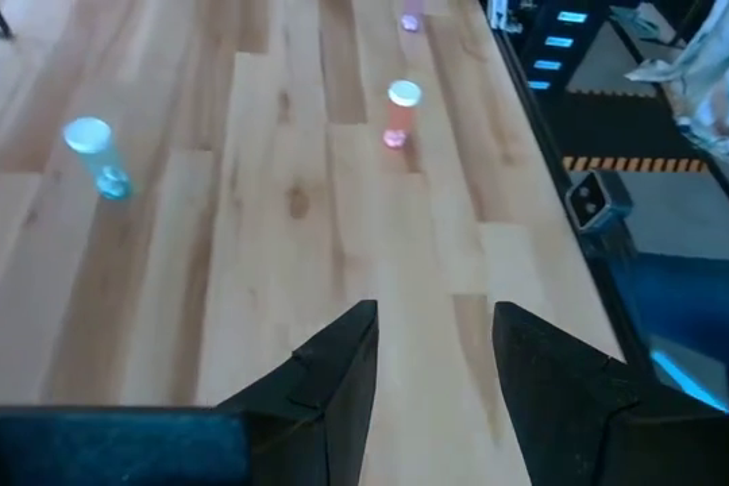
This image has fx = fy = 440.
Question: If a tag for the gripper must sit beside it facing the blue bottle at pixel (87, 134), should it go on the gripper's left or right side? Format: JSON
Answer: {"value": "left"}

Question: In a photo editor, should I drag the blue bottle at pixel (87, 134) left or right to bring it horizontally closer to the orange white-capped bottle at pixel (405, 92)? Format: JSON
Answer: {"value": "right"}

